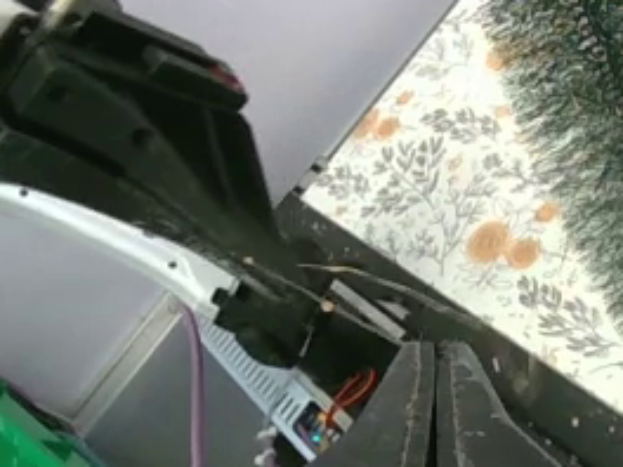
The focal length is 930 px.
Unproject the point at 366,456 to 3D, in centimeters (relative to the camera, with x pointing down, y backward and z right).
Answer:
(2.3, -9.5, 0.6)

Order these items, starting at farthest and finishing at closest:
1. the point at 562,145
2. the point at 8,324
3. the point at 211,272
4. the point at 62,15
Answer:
the point at 8,324
the point at 211,272
the point at 562,145
the point at 62,15

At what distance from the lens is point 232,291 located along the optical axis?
0.655m

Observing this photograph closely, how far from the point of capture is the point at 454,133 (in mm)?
849

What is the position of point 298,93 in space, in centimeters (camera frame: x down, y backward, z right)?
(-15.1, -101.1, -1.2)

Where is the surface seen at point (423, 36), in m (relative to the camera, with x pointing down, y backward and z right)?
(-0.226, -1.059, 0.130)

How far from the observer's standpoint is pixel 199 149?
0.370 metres

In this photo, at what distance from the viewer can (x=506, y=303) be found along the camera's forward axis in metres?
0.696

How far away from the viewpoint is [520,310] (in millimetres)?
682

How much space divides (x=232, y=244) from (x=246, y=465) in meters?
0.474

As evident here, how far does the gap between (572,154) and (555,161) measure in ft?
0.053

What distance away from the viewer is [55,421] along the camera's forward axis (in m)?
0.993

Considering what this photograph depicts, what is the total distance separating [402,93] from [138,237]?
38.3 cm

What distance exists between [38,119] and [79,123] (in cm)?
1.3

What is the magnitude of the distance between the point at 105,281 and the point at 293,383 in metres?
0.281

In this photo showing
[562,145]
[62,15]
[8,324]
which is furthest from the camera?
[8,324]

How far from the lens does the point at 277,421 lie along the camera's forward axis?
79.2cm

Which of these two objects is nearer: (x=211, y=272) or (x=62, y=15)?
(x=62, y=15)

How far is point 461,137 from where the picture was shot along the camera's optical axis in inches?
32.96

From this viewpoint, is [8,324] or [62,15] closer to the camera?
[62,15]

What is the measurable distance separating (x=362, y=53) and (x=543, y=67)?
2.047 feet

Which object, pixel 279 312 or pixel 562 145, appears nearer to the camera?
pixel 562 145

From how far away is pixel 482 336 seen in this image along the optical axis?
695 mm
